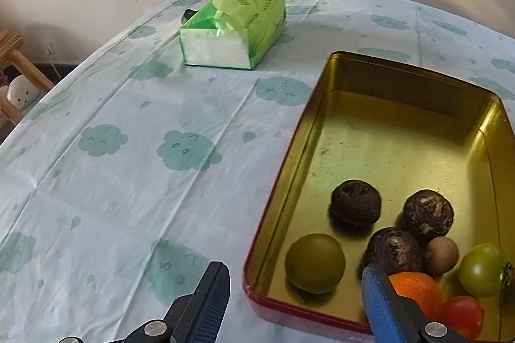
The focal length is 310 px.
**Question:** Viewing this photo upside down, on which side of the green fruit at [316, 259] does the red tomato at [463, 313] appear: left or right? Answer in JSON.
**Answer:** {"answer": "left"}

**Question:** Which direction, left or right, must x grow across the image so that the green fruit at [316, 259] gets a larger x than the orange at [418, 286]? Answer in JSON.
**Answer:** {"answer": "left"}

